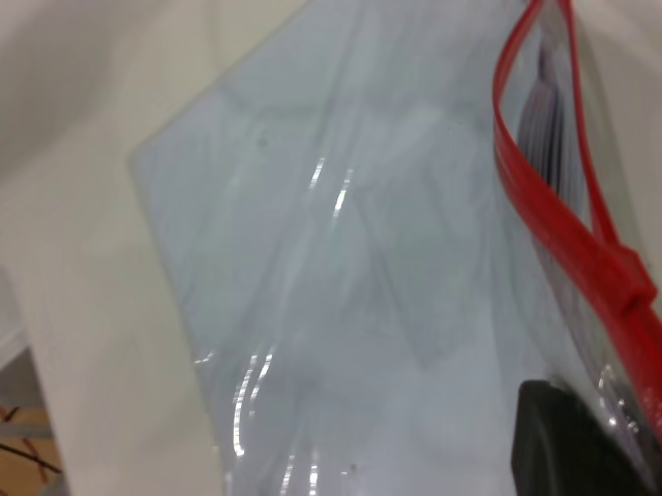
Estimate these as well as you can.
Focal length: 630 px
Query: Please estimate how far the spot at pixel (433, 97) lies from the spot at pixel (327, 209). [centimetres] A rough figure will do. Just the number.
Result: 7
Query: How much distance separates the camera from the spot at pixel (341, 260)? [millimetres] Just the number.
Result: 287
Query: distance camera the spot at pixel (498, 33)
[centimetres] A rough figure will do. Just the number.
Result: 26
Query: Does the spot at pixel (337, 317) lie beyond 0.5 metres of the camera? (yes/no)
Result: no
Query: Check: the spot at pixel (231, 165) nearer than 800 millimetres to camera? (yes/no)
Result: yes
